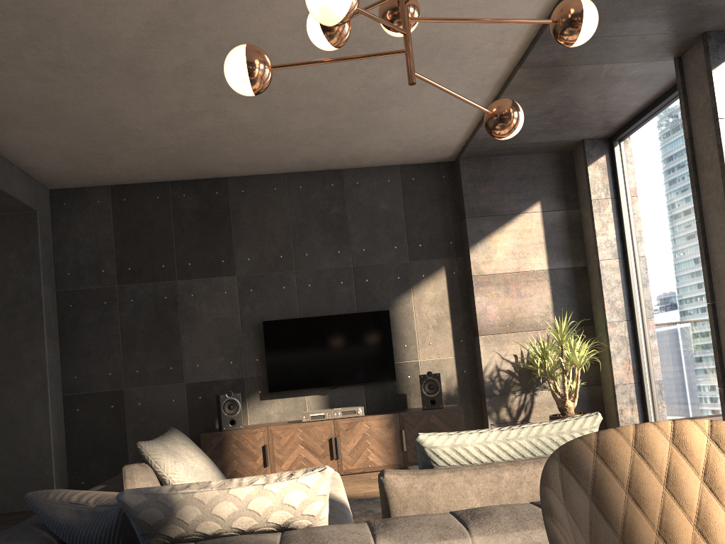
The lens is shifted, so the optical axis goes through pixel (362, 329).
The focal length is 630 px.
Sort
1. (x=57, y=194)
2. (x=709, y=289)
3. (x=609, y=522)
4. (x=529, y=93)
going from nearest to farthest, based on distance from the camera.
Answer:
(x=609, y=522) → (x=709, y=289) → (x=529, y=93) → (x=57, y=194)

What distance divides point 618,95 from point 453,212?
6.30ft

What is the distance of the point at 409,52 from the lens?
7.99ft

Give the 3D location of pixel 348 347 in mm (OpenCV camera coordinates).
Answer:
(-137, 180, 6211)

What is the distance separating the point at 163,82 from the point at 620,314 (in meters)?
4.48

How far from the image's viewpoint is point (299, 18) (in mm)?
3667

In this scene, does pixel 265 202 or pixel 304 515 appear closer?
pixel 304 515

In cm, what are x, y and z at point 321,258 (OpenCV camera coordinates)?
(-41, -71, 634)

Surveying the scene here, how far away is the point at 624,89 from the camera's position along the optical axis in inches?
198

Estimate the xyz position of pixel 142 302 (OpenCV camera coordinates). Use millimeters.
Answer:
(-2170, -262, 6171)

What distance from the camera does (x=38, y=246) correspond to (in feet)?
19.2

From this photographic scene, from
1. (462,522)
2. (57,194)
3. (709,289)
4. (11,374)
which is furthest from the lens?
(57,194)

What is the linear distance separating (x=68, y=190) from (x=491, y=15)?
443cm

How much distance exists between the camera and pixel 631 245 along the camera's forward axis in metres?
5.98

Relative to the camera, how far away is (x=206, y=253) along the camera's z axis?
6.26 metres

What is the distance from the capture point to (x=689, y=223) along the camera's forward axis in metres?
5.05

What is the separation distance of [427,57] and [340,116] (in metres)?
1.05

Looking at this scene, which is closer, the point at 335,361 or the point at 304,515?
the point at 304,515

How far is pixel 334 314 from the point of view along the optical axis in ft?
20.7

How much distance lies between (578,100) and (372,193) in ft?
7.10

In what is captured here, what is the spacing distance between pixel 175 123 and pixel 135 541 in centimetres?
407

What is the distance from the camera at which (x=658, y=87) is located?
504 centimetres

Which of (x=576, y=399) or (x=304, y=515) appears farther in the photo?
(x=576, y=399)
